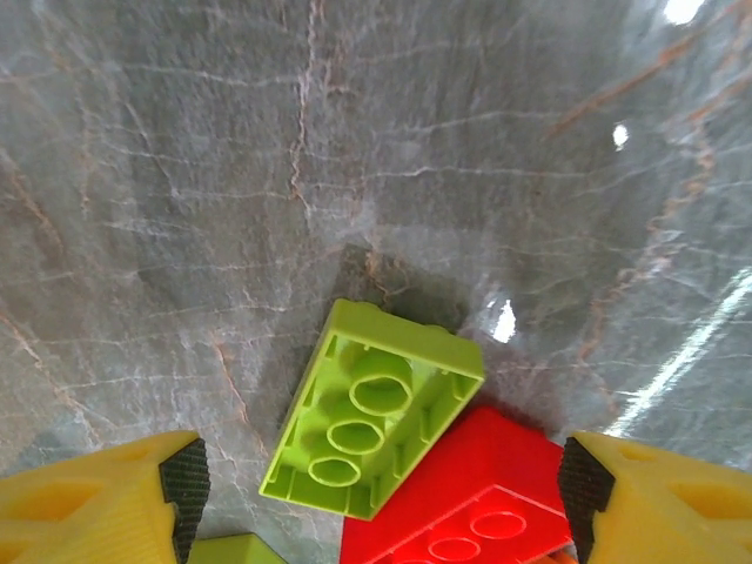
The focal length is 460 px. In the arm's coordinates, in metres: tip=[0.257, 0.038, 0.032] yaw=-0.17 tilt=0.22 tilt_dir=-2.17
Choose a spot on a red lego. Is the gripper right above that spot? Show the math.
Red lego: at (478, 502)
Spot straight below the gripper: (385, 421)
Gap right in the image ≈ 0.021 m
Gap up in the image ≈ -0.019 m
Image right, in the arm's axes = (cos(yaw), sin(yaw)) = (cos(-0.17), sin(-0.17)) = (0.986, -0.169)
Image up, in the arm's axes = (-sin(yaw), cos(yaw)) = (0.169, 0.986)
Move = gap right · image right + gap up · image up = 0.021 · (0.986, -0.169) + (-0.019) · (0.169, 0.986) = (0.017, -0.022) m
New position = tip + move = (0.257, 0.038) + (0.017, -0.022) = (0.274, 0.016) m
Length of the move = √(0.017² + (-0.022)²) = 0.028 m
Lined up (within 0.02 m)? 0.028 ≥ 0.02, so no
